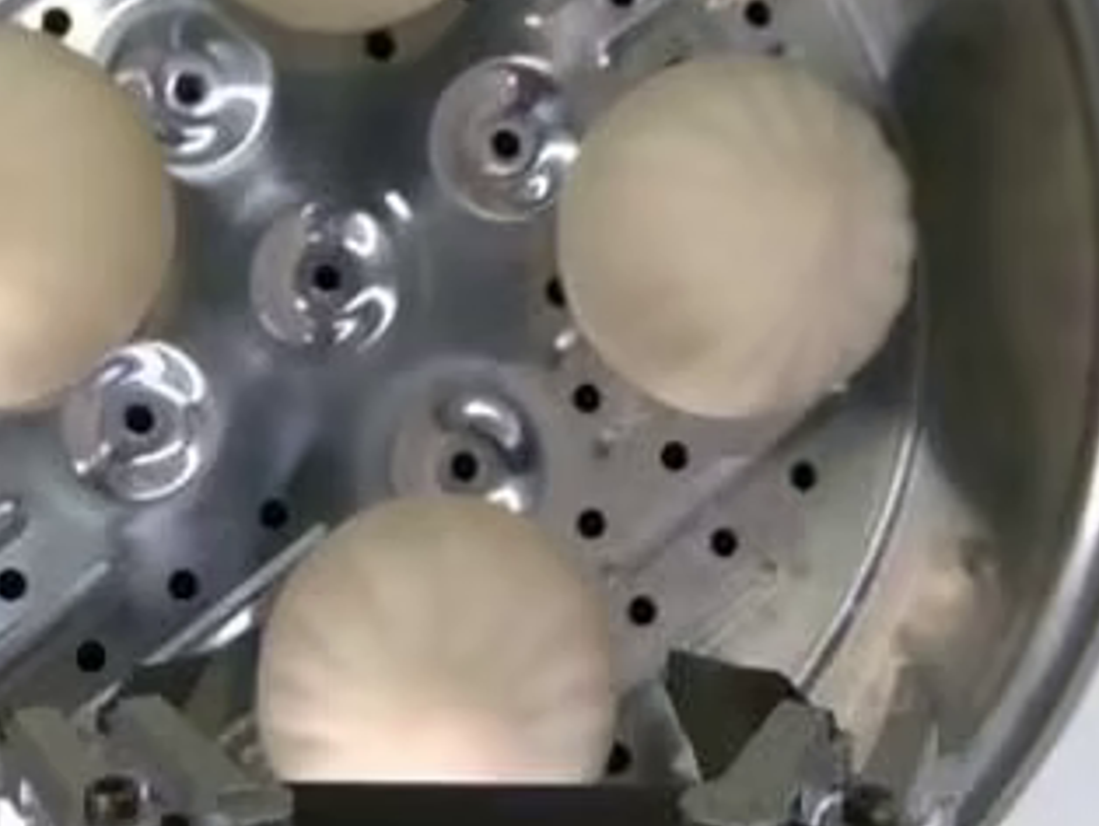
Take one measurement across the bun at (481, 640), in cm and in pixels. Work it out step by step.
Physical size ≈ 6.7 cm
Edges: (264, 640), (607, 640)
Size in pixels = 607 - 264 = 343 px
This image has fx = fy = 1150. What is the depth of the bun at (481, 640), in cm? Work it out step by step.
Depth = focal length · physical size / size in pixels = 1150 · 6.7 / 343 = 22.5 cm
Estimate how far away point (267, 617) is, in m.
0.247
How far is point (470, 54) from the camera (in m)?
0.258
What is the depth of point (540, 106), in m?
0.258
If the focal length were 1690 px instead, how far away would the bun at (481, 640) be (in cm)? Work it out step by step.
Depth = focal length · physical size / size in pixels = 1690 · 6.7 / 343 = 33.0 cm
